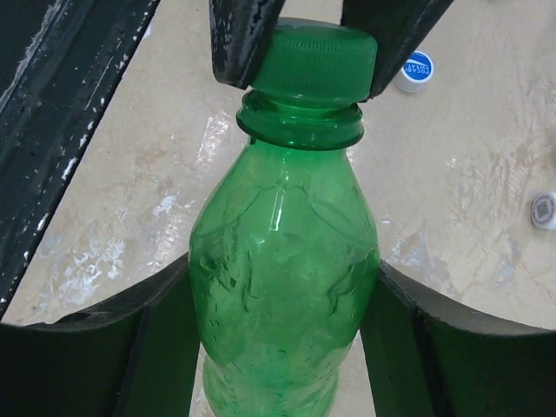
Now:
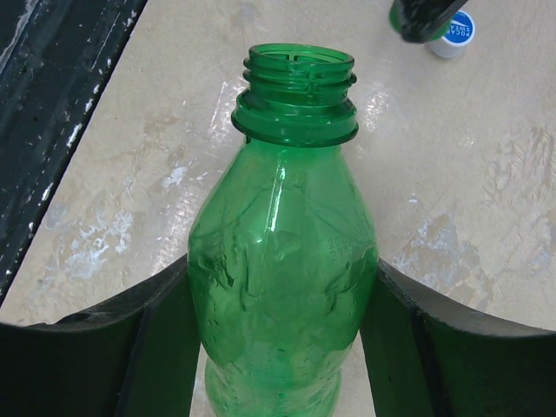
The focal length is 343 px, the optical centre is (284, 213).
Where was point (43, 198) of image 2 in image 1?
[39, 228]
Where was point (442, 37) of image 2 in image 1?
[405, 75]
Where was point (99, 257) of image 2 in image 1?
[92, 283]
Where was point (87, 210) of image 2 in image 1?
[80, 238]
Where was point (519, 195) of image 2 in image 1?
[481, 213]
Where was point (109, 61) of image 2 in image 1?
[102, 100]
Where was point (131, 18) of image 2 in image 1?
[123, 61]
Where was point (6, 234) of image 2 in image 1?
[2, 264]
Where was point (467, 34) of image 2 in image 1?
[427, 72]
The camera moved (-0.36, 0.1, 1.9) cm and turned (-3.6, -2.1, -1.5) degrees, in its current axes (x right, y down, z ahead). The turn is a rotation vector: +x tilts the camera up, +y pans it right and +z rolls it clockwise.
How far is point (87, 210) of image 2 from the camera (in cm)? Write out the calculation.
Match in image 1: (80, 238)
Lens distortion: small
With the camera's turn undone = (80, 238) rotated by (3.6, 2.1, 1.5) degrees = (97, 211)
Disparity in x = 97 - 87 = 10 px
Pixels from centre = 97 - 284 = -187 px
Depth = (focal length · move right - pixels from centre · move ahead) / disparity = (343 · (-0.36) - (-187) · 1.9) / 10 = (-123.48 - (-355.3)) / 10 = 231.82 / 10 = 23.2 cm
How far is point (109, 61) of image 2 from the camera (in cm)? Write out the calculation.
Match in image 1: (102, 100)
Lens distortion: small
With the camera's turn undone = (102, 100) rotated by (3.6, 2.1, 1.5) degrees = (117, 73)
Disparity in y = 73 - 61 = 12 px
Pixels from centre = 73 - 213 = -140 px
Depth = (focal length · move down - pixels from centre · move ahead) / disparity = (343 · 0.1 - (-140) · 1.9) / 12 = (34.3 - (-266)) / 12 = 300.3 / 12 = 25.0 cm
